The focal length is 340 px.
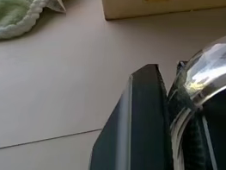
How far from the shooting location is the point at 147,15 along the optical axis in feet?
1.015

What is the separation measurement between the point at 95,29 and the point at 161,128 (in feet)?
0.799

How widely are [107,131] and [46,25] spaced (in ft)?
0.891

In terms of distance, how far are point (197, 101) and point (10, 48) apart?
25.0 centimetres

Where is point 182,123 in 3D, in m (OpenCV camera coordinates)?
(0.015, 0.008, 0.075)

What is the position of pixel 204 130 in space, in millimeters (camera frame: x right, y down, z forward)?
(18, 9, 68)

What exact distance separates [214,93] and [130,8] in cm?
24.0

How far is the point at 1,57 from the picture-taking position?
286mm

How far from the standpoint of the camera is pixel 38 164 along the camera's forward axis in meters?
0.182

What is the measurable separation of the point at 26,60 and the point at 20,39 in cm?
4.1

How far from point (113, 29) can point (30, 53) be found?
0.073 meters

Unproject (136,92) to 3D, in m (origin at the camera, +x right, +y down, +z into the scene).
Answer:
(0.005, 0.002, 0.075)

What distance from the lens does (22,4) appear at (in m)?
0.325

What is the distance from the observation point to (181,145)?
0.078m

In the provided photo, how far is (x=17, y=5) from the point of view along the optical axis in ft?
1.065

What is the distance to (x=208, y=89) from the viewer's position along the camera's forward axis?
0.245 feet

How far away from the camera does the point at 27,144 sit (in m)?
0.196

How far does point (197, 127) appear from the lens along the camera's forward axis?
0.070 metres
